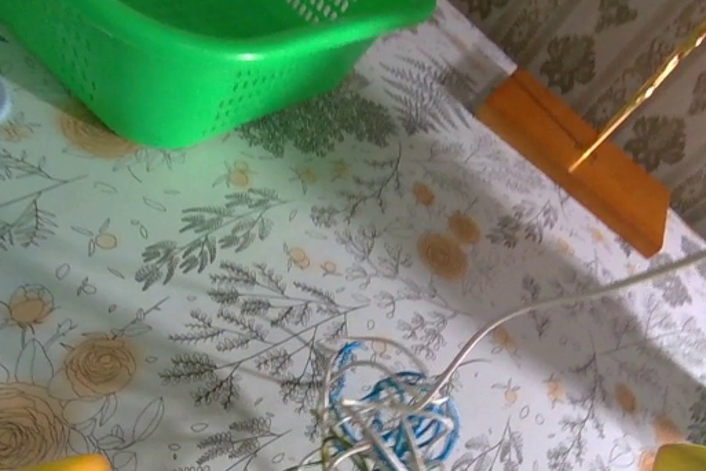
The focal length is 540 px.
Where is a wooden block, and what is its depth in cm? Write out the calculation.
Position in the image: (520, 112)
Opposite edges: (496, 89), (664, 230)
Size in the image = sqrt((664 - 496)**2 + (230 - 89)**2) = 219 px
Physical size ~ 20.9 cm
Depth = focal length * physical size / size in the image = 540 * 20.9 / 219 = 51.5 cm
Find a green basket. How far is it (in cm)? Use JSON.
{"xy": [183, 46], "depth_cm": 21.0}
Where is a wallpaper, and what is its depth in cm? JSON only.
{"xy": [591, 19], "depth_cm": 61.2}
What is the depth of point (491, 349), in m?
0.34
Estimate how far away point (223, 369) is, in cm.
24.8
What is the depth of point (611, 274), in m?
0.45
